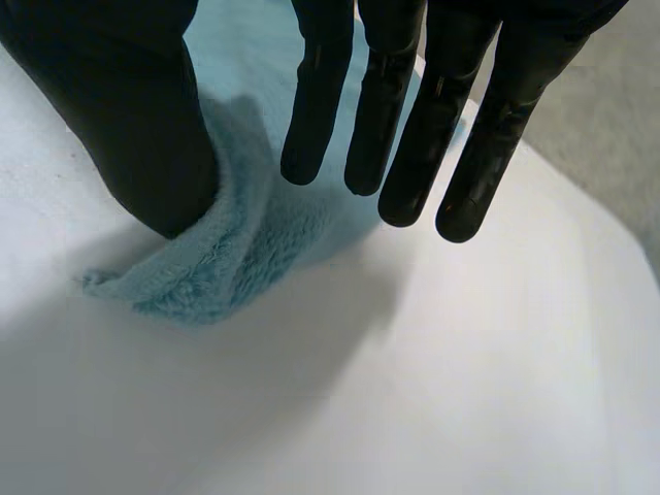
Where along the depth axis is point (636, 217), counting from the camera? 22.6 inches.
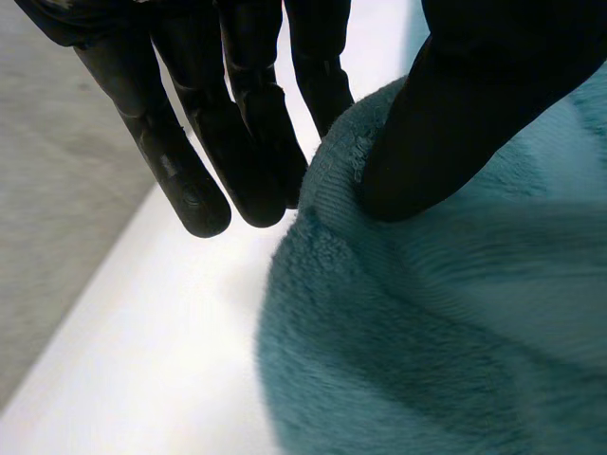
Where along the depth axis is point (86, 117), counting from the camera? 20.2 inches.
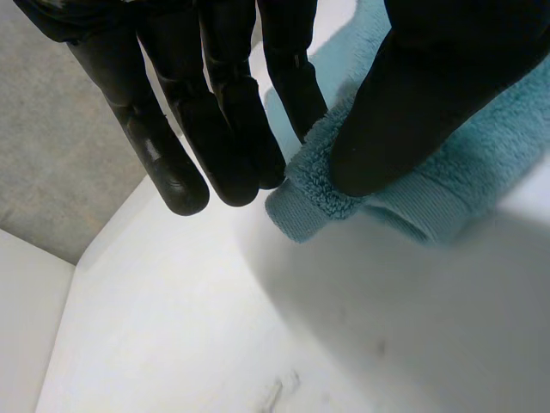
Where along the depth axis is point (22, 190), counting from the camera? 22.8 inches.
